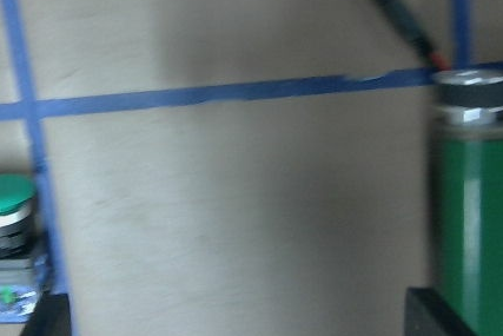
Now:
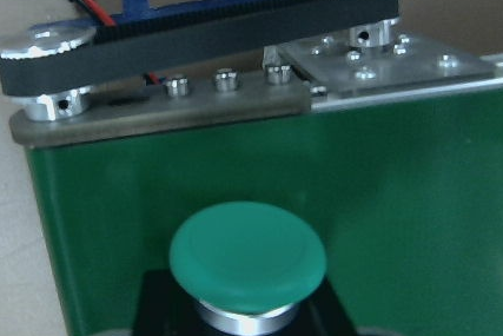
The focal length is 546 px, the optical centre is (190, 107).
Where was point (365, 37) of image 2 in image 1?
out of view
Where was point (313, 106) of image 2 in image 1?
out of view
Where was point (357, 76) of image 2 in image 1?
out of view
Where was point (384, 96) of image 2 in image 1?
out of view
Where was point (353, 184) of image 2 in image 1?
out of view
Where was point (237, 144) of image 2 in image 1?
out of view
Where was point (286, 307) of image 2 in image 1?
out of view
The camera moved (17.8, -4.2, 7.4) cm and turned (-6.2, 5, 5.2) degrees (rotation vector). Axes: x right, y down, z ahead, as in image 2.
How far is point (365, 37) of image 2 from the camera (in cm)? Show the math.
Match in image 1: out of view, so can't triangulate
Estimated depth ≈ 17.8 cm
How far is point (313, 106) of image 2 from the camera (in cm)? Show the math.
Match in image 1: out of view, so can't triangulate
Estimated depth ≈ 14.9 cm
